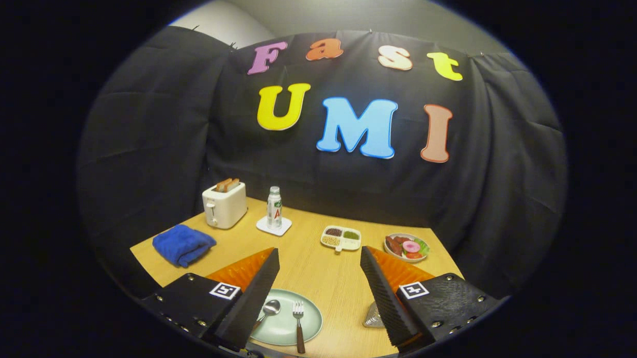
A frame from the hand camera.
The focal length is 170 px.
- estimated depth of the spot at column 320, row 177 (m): 0.608
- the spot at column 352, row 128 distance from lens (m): 0.542
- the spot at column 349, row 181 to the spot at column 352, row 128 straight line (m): 0.211
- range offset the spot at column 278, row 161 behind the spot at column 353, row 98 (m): 0.121
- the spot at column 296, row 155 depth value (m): 0.616
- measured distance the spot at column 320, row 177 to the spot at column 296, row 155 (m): 0.130
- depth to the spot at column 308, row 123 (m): 0.580
